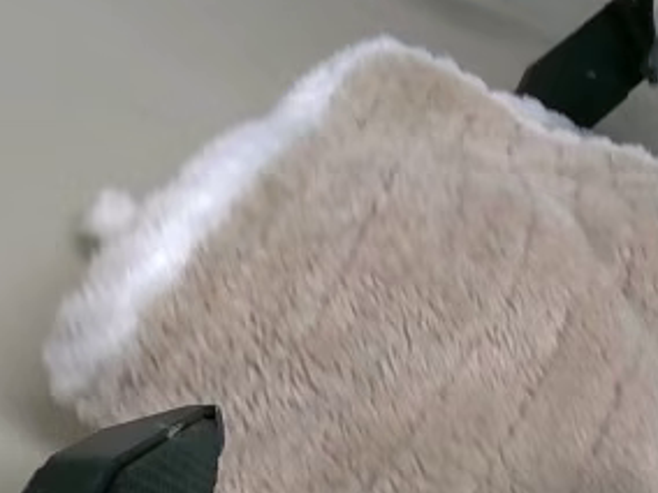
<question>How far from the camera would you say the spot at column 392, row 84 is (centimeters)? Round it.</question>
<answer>20</answer>
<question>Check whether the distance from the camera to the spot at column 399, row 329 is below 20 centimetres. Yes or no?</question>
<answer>Yes</answer>
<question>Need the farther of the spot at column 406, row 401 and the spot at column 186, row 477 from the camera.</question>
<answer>spot at column 406, row 401</answer>
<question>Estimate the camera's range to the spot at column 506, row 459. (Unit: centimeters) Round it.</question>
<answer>13</answer>
